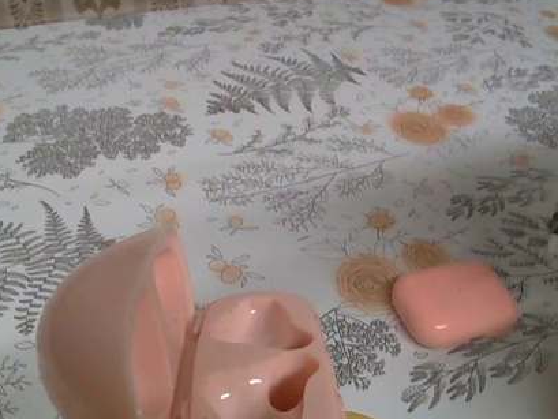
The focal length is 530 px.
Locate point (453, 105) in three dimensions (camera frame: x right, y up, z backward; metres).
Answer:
(0.145, 0.086, -0.453)

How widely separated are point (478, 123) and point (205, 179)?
0.229 m

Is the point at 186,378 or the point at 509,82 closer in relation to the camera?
the point at 186,378

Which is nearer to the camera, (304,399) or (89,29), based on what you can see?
(304,399)

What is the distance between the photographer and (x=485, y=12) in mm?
619

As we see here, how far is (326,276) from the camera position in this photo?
0.297 m

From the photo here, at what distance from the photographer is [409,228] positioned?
33.4 cm

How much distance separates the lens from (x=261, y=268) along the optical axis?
0.976ft

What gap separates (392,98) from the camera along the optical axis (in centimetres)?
45.3

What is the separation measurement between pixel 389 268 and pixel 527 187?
139mm

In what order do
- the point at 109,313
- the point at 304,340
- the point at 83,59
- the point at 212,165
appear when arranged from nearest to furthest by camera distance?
1. the point at 109,313
2. the point at 304,340
3. the point at 212,165
4. the point at 83,59

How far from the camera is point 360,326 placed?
27.3cm

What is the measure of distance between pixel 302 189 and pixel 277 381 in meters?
0.282

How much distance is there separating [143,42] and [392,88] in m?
0.229

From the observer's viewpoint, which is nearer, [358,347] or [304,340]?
[304,340]

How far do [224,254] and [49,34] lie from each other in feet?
1.061

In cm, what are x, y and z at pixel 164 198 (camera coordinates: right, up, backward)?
(-7.3, 0.7, -33.5)

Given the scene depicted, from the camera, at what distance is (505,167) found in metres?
0.393

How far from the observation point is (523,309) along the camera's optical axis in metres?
0.292

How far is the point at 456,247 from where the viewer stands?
1.064 feet

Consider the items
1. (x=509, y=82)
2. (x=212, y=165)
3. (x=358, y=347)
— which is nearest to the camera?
(x=358, y=347)

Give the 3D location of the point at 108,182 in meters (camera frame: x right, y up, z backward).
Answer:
(-0.111, 0.017, -0.342)

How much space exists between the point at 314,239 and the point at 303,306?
0.229 metres
